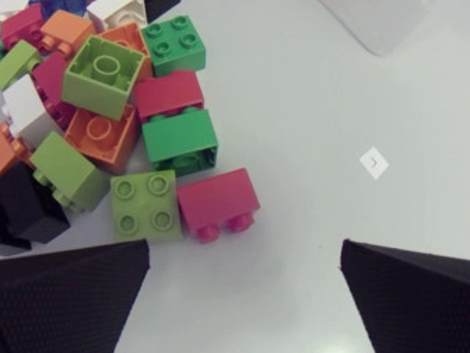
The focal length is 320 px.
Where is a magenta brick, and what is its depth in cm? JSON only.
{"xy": [169, 93], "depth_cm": 14.5}
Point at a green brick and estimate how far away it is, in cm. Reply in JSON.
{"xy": [63, 168], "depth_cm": 12.6}
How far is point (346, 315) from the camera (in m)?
0.15
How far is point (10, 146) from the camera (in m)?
0.12
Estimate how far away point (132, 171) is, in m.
0.16
